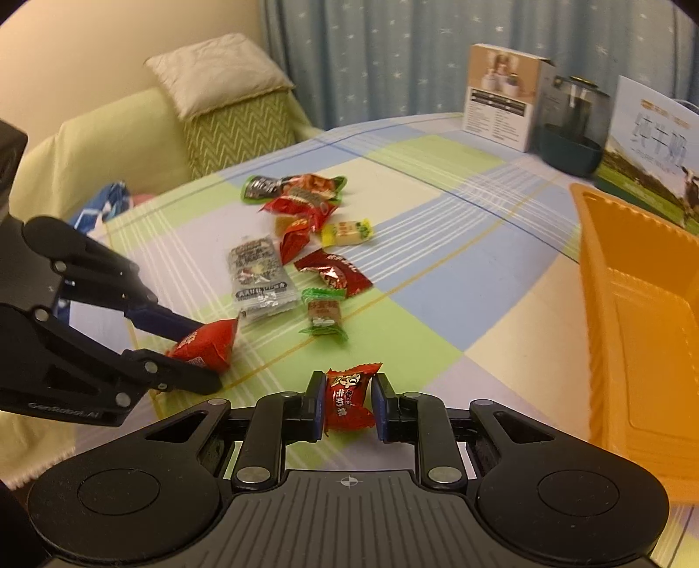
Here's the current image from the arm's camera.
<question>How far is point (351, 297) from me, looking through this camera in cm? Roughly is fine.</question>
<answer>24 cm.</answer>
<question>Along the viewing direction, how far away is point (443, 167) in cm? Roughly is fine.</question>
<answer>40 cm.</answer>
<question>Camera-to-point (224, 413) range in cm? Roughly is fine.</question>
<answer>8 cm.</answer>
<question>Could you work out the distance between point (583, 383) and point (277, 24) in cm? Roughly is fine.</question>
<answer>154 cm.</answer>
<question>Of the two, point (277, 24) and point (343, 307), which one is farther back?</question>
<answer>Point (277, 24).</answer>
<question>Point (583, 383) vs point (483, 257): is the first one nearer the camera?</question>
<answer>Yes.</answer>
